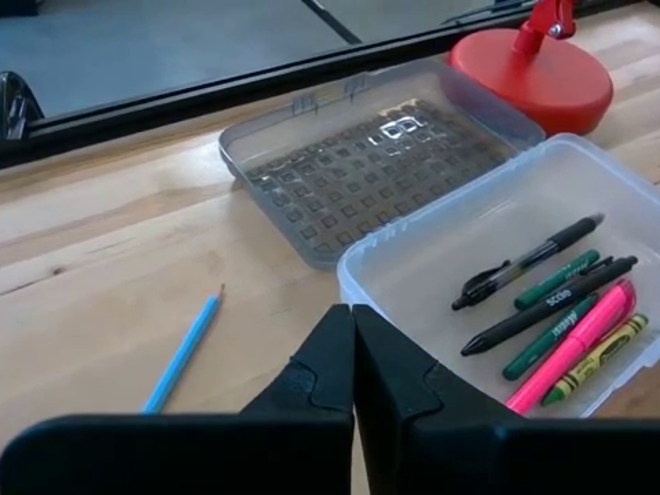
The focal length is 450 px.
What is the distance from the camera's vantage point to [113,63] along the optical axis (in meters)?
2.110

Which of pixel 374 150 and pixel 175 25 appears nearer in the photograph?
pixel 374 150

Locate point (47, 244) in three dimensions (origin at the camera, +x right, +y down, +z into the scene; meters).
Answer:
(-0.180, -0.002, 0.276)

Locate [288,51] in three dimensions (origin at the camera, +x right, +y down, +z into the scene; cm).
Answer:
(-21.9, -100.9, 228.8)

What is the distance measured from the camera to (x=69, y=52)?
214.2cm

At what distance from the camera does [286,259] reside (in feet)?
0.935

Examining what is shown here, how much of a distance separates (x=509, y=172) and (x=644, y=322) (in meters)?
0.120

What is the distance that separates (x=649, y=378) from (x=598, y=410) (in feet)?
0.135

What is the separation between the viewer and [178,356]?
23.5cm

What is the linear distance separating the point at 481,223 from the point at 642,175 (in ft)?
0.547

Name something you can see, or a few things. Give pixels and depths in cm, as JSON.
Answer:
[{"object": "blue pencil", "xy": [182, 352], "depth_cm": 23.6}]

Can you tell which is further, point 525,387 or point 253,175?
point 253,175

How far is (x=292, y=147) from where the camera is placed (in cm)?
34.5

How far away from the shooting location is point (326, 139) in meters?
0.357

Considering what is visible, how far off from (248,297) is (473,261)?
145mm

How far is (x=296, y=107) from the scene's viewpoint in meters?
0.343

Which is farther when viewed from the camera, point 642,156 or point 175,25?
point 175,25

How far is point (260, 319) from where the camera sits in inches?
10.05
